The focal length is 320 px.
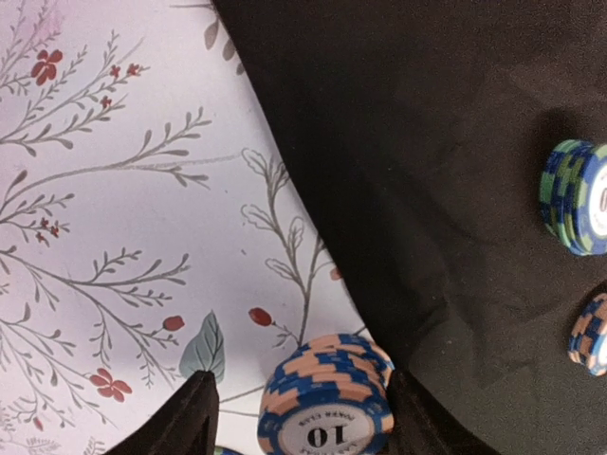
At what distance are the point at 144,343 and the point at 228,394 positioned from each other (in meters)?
0.037

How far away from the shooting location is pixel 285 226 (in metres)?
0.096

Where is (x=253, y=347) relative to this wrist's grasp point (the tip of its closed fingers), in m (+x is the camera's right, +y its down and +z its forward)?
(-0.016, -0.009, 0.011)

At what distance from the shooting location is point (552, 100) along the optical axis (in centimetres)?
8.7

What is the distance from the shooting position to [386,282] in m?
0.098

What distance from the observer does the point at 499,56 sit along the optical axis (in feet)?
0.273

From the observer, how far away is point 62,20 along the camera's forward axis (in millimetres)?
77

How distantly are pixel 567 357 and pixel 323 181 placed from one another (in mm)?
152

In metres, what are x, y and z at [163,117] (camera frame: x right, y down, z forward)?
(-0.041, -0.032, 0.087)

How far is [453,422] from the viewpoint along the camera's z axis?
6.0 centimetres

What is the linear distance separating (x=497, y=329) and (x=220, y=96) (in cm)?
12.8

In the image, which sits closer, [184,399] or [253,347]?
[184,399]

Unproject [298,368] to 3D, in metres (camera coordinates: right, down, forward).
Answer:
(-0.001, 0.042, 0.088)

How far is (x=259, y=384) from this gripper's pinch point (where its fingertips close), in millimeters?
22

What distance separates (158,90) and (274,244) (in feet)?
0.193

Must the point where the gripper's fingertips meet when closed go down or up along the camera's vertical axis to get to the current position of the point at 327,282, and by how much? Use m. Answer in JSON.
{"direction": "up", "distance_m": 0.033}

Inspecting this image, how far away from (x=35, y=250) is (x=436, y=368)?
159 millimetres

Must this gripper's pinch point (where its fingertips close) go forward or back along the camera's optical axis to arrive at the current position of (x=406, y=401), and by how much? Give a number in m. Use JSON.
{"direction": "back", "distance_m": 0.019}

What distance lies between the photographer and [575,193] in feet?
0.256

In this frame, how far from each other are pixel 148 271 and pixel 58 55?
83mm

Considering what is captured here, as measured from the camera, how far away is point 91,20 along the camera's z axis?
78 millimetres

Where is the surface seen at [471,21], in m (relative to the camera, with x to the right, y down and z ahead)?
(0.055, -0.065, 0.080)

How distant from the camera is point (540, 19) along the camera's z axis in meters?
0.080

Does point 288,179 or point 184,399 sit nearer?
point 184,399

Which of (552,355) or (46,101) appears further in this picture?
(552,355)
